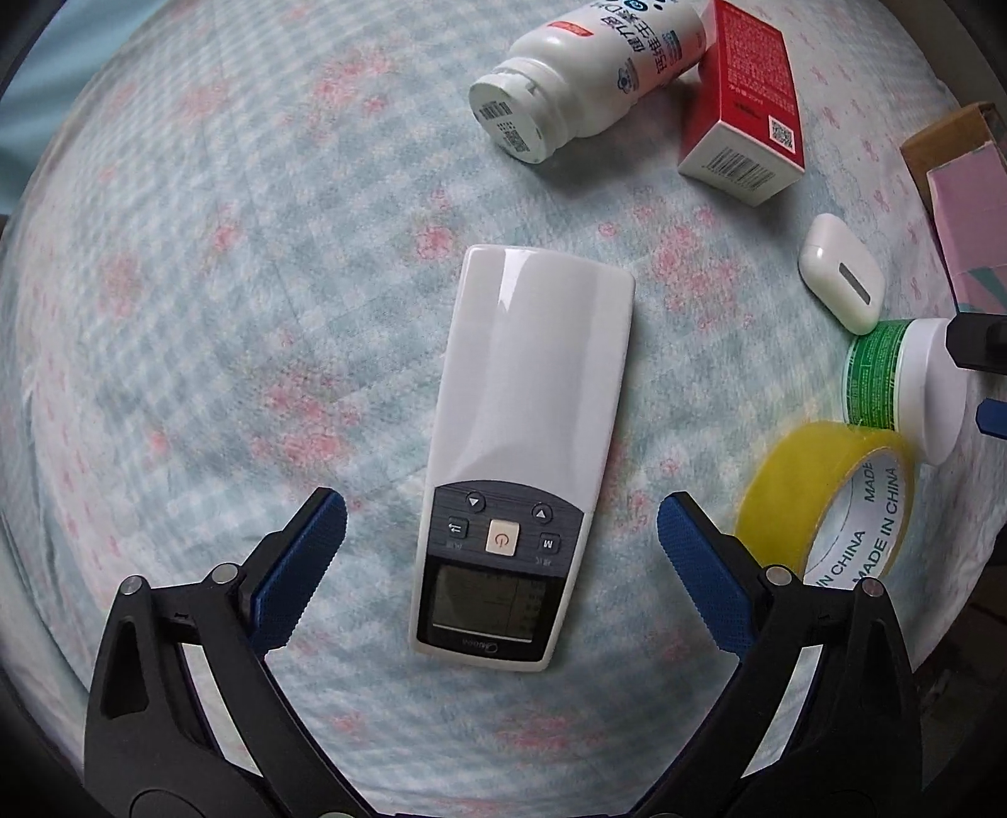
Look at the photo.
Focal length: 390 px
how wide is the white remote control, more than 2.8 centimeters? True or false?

true

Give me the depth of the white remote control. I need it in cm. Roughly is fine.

The depth of the white remote control is 12 centimeters.

